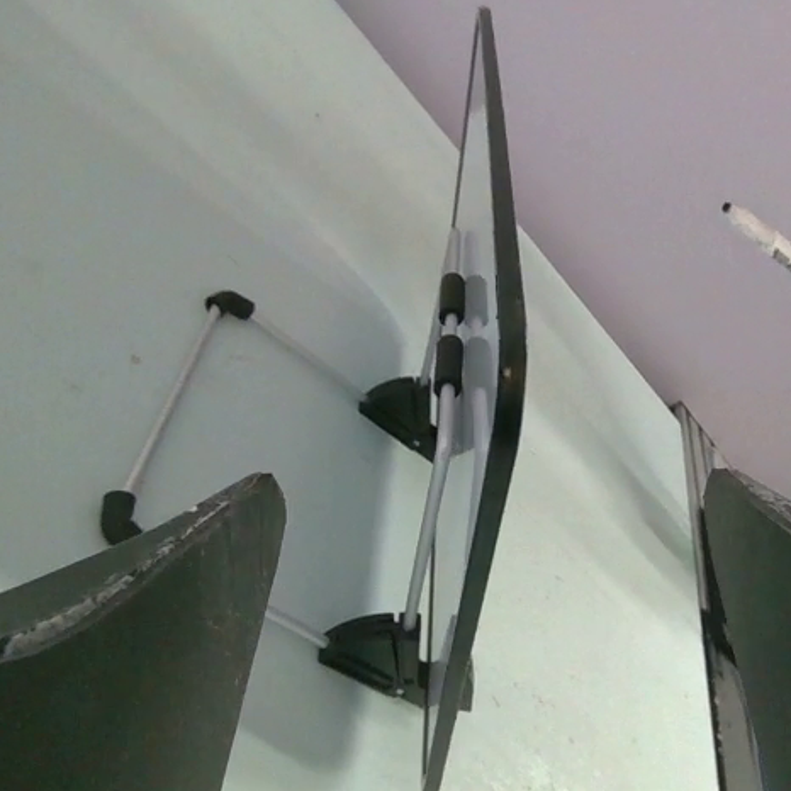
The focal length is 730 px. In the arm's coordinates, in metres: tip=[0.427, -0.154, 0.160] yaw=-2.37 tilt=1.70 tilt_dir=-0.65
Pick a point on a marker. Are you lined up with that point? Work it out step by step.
Marker: pixel (757, 231)
Going straight down, the gripper lands at: (103, 741)
Error right in the picture ≈ 0.106 m
Error up in the picture ≈ 0.193 m
Picture right, in the arm's axes = (cos(yaw), sin(yaw)) = (cos(-2.37), sin(-2.37)) = (-0.717, -0.697)
Picture up, in the arm's axes = (-sin(yaw), cos(yaw)) = (0.697, -0.717)
Move = error right × picture right + error up × picture up = 0.106 × (-0.717, -0.697) + 0.193 × (0.697, -0.717) = (0.059, -0.212) m
Target = tip + move = (0.427, -0.154) + (0.059, -0.212) = (0.486, -0.366) m
Length of the move = √(0.059² + (-0.212)²) = 0.220 m
Lined up (within 0.02 m)? 0.220 ≥ 0.02, so no
